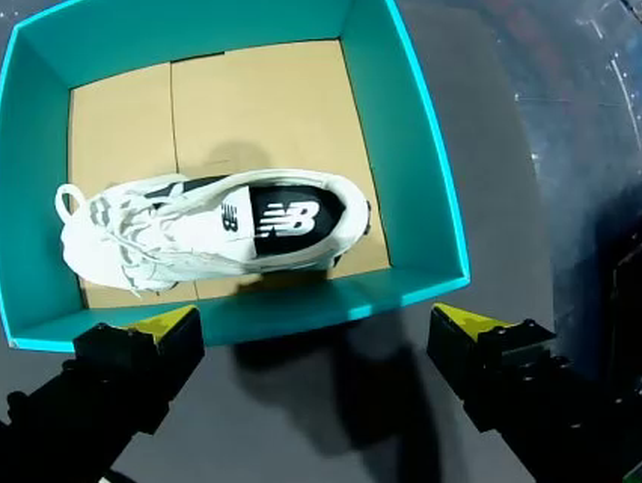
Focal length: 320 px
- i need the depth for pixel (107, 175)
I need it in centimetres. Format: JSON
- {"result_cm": 29.3}
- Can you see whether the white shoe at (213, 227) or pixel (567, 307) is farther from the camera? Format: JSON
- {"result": "pixel (567, 307)"}
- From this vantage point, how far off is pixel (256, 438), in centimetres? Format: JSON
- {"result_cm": 32.4}
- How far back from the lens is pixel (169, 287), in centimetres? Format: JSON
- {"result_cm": 24.8}
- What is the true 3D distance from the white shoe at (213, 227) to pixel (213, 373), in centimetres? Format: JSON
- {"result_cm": 18.7}
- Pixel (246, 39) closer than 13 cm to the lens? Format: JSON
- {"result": false}
